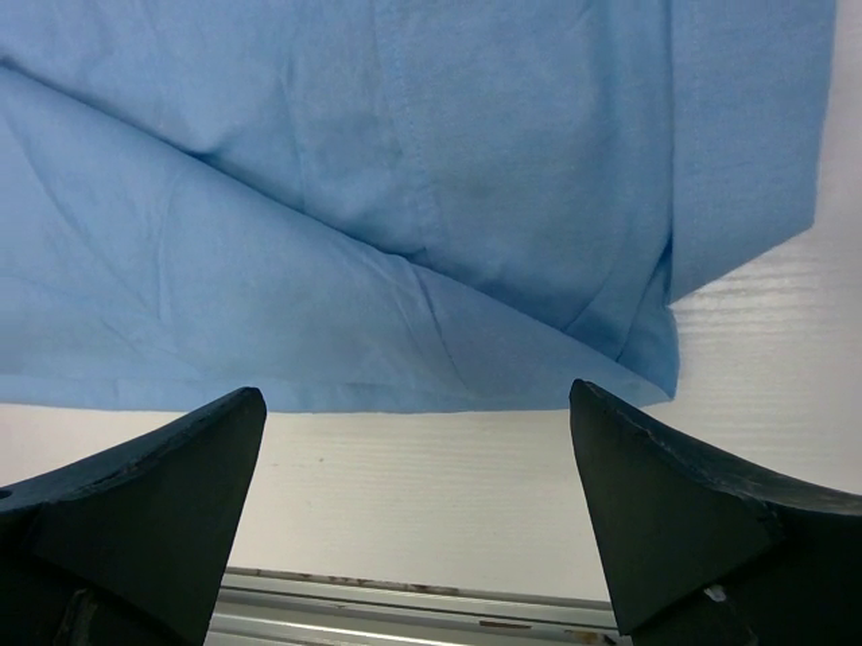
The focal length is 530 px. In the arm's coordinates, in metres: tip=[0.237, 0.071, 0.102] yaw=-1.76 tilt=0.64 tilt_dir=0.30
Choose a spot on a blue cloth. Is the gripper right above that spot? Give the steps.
Blue cloth: at (352, 205)
Going straight down, the gripper lands at: (480, 320)
Offset right in the picture ≈ -0.054 m
Offset up in the picture ≈ 0.044 m
Picture right, in the arm's axes = (cos(yaw), sin(yaw)) = (cos(-1.76), sin(-1.76)) = (-0.188, -0.982)
Picture up, in the arm's axes = (-sin(yaw), cos(yaw)) = (0.982, -0.188)
Move = offset right × picture right + offset up × picture up = -0.054 × (-0.188, -0.982) + 0.044 × (0.982, -0.188) = (0.053, 0.045) m
Goal = tip + move = (0.237, 0.071) + (0.053, 0.045) = (0.290, 0.116) m
Length of the move = √(0.053² + 0.045²) = 0.070 m
Lined up (within 0.02 m)? 0.070 ≥ 0.02, so no
